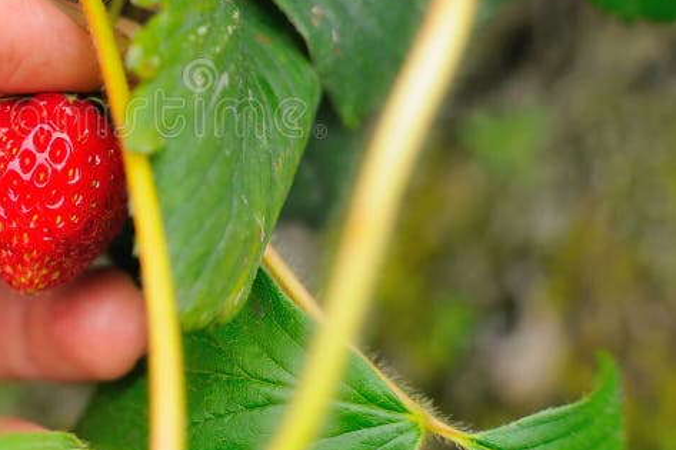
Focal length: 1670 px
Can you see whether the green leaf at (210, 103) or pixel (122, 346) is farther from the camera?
Pixel (122, 346)

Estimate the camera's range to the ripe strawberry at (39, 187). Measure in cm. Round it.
Around 24 centimeters

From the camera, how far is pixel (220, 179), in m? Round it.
Around 0.22 meters

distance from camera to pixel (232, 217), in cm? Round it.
Around 22 centimeters

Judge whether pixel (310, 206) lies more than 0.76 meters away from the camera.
No

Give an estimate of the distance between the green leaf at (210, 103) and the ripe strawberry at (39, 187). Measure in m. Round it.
Around 0.03 meters

